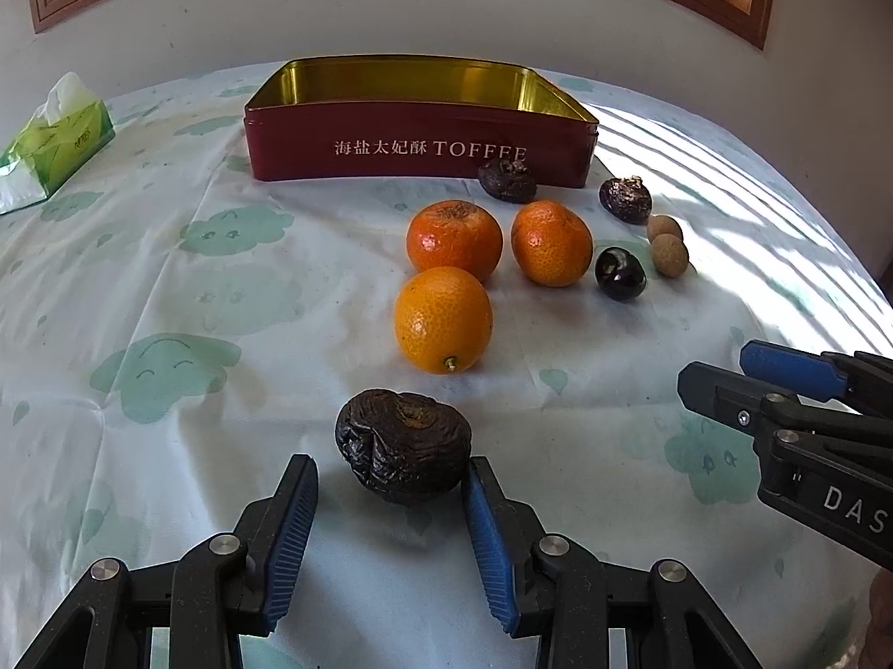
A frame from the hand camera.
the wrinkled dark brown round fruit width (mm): 37
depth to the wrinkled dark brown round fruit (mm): 104
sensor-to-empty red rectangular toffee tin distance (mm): 232
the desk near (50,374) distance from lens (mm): 148
